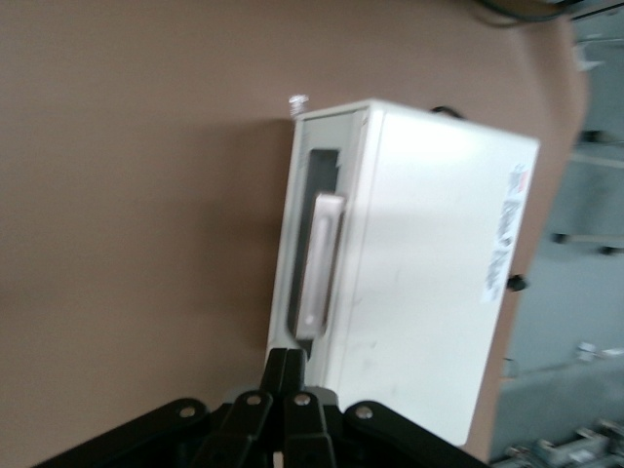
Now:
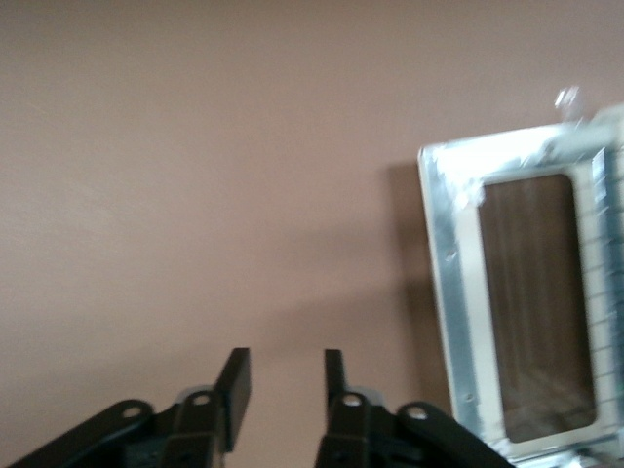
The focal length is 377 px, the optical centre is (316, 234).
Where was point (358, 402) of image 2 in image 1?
on the gripper
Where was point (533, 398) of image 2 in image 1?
[216, 301]
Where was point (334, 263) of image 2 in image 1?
[78, 161]
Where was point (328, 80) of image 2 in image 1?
[106, 23]
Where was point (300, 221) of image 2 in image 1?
[55, 121]
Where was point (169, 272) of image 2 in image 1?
out of view
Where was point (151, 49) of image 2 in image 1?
out of view
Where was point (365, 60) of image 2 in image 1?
[142, 21]
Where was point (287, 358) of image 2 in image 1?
[17, 220]
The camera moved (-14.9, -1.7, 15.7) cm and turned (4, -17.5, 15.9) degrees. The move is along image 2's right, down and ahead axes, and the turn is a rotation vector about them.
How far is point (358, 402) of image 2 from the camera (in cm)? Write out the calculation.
Match in image 1: it moves with the camera, so can't triangulate
Estimated depth: about 10.5 cm
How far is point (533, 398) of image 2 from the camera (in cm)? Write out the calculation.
Match in image 1: (216, 301)
Lens distortion: small
Corrected for the turn = (216, 301) rotated by (-4, 17.5, -15.9) degrees = (357, 335)
Disparity in x = 357 - 533 = -176 px
Pixels from centre = 357 - 316 = 41 px
Depth = (focal length * move right - pixels from centre * move ahead) / disparity = (377 * (-14.9) - 41 * 15.7) / (-176) = (-5617.3 - 643.7) / (-176) = -6261 / (-176) = 35.6 cm
